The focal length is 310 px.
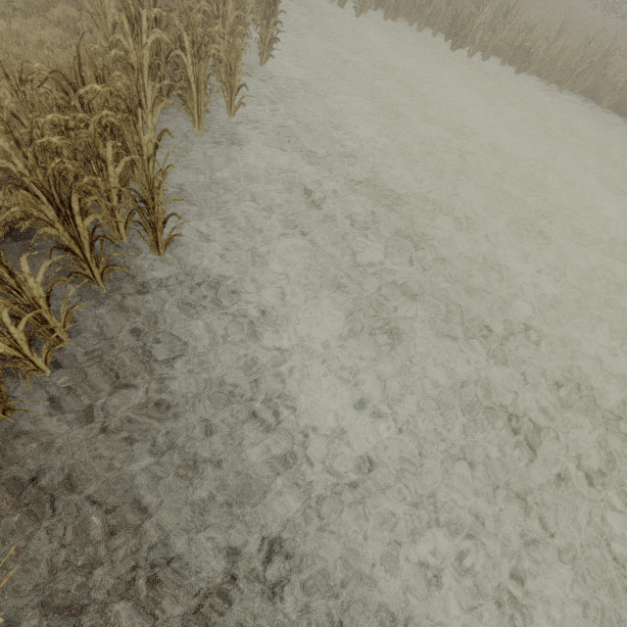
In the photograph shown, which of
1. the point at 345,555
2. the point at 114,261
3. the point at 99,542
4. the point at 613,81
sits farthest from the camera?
the point at 613,81

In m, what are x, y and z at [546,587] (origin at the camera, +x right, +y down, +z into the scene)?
(2.58, 3.04, 3.48)

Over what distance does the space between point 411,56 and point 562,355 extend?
1290 cm

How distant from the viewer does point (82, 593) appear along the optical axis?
8.45 feet

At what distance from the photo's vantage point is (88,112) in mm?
3947

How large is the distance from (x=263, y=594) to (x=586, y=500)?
430cm

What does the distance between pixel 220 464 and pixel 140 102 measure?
4.25m

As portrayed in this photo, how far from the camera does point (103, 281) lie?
387 centimetres

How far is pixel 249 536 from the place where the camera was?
3.05 meters

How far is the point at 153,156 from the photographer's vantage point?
3.99 m

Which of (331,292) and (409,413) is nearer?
(409,413)

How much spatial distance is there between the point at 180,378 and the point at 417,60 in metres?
14.9

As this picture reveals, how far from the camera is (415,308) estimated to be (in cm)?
528

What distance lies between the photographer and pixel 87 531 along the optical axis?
9.11 feet

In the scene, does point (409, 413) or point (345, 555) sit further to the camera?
point (409, 413)

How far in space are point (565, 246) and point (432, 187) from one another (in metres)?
3.63

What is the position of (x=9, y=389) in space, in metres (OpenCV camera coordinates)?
(-3.09, 0.77, 3.18)

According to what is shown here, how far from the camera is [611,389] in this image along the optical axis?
543cm

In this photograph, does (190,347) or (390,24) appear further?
(390,24)

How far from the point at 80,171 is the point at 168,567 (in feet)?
13.4

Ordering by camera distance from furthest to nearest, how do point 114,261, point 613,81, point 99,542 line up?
point 613,81 → point 114,261 → point 99,542

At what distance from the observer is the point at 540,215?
828 centimetres

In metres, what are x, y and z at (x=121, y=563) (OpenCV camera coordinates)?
(-1.66, 2.17, 2.72)
